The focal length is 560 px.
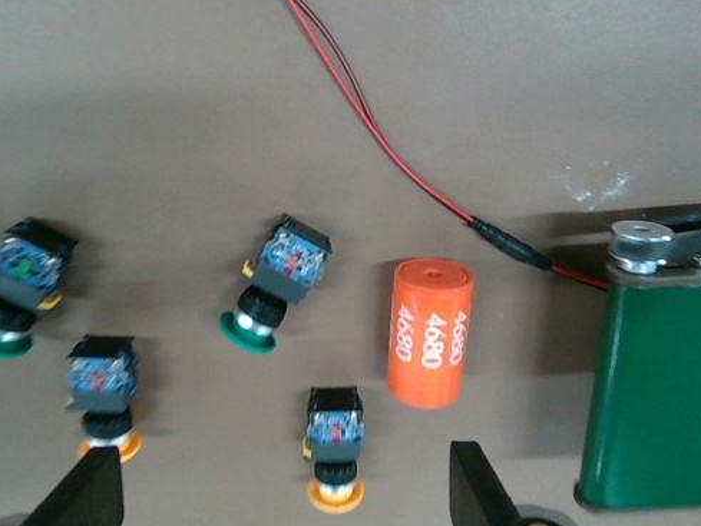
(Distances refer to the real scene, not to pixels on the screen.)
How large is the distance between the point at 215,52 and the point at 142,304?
163 mm

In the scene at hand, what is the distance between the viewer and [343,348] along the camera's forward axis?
1.221 feet

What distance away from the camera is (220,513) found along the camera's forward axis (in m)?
0.418

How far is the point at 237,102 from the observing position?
0.997 feet

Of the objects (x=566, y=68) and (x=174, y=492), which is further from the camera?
(x=174, y=492)

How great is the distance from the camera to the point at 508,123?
320 millimetres

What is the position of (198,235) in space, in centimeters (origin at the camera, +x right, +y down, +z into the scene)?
(-9.3, -1.7, 33.3)

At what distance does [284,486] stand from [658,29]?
0.380m

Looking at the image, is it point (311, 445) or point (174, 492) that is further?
point (174, 492)

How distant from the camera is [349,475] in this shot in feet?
1.231

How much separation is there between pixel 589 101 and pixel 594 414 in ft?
0.592

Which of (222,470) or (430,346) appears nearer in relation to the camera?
(430,346)

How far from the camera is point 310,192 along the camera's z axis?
0.328 metres

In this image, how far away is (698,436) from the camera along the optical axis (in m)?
0.329

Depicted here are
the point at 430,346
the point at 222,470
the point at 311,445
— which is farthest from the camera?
the point at 222,470

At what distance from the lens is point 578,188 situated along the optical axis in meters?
0.338

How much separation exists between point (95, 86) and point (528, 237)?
0.879ft

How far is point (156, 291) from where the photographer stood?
34.6 centimetres

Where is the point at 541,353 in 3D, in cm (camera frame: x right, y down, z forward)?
(12.8, 6.1, 38.2)

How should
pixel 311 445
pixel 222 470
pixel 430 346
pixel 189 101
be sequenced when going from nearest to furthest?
1. pixel 189 101
2. pixel 430 346
3. pixel 311 445
4. pixel 222 470

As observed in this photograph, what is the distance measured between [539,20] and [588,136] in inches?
2.87

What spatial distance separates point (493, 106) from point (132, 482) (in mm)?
356

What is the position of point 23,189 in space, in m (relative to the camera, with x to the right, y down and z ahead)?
(-0.192, -0.043, 0.314)
